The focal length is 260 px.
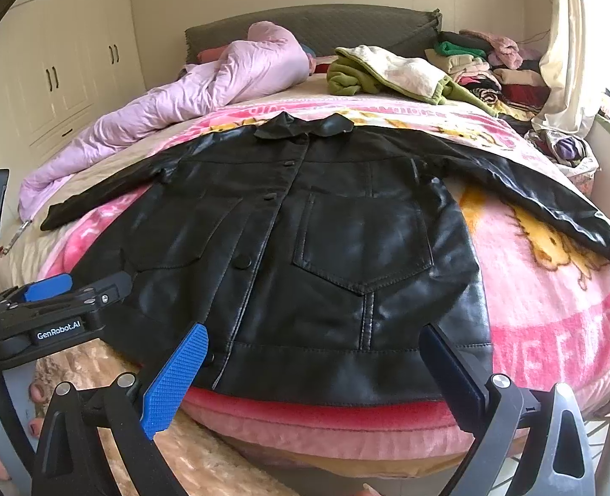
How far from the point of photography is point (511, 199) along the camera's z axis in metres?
0.283

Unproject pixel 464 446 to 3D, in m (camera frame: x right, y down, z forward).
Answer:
(0.129, 0.163, 0.136)

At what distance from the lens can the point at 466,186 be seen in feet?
1.100

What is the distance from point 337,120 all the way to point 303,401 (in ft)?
1.644

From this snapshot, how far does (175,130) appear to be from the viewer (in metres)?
0.778

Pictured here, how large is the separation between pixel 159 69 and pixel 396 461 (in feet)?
10.403

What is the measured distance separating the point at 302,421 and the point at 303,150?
0.398 m

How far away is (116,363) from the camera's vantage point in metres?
0.169

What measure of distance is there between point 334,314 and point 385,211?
14.4cm

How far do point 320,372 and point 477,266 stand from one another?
0.167 m

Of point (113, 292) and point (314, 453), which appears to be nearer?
point (113, 292)

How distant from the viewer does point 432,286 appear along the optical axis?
199mm

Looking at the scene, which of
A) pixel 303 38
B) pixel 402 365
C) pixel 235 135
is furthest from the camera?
pixel 303 38

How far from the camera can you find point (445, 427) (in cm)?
14.7

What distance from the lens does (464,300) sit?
0.180 meters

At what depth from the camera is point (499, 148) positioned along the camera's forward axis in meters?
0.459

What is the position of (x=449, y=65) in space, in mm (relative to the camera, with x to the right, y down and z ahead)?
(916, -1189, 1188)

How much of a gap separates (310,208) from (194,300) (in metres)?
0.161

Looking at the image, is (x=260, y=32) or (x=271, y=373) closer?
(x=271, y=373)

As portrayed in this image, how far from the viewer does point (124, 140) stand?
0.752m

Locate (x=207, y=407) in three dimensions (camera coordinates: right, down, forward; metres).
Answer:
(-0.085, 0.136, 0.183)

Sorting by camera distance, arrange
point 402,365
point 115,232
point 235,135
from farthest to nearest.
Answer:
point 235,135, point 115,232, point 402,365

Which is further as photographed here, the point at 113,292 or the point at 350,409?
the point at 350,409
